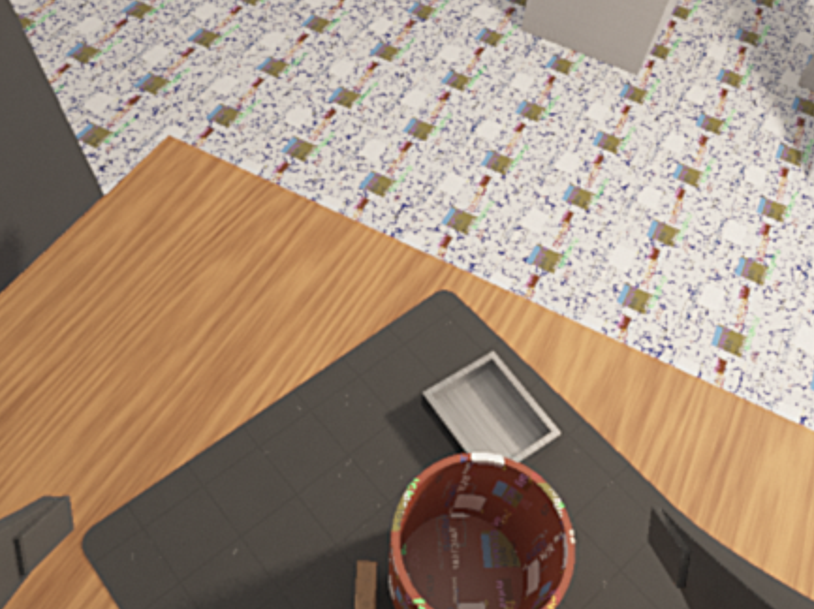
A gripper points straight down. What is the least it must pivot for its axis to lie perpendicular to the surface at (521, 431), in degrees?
1 deg
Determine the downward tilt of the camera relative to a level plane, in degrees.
56 deg
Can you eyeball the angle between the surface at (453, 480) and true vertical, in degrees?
0 deg
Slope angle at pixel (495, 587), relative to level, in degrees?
0 deg
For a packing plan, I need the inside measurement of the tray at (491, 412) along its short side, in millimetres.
49 millimeters
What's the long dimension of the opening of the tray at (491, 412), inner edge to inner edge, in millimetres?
62 millimeters
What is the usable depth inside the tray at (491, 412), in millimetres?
14 millimeters
